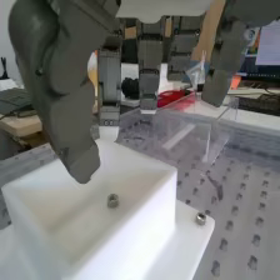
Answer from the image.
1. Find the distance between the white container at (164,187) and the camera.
0.142 metres.
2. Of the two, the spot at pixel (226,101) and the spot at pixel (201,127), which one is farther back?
The spot at pixel (226,101).
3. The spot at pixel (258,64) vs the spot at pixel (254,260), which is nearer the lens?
The spot at pixel (254,260).
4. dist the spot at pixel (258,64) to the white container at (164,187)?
1.028 metres.
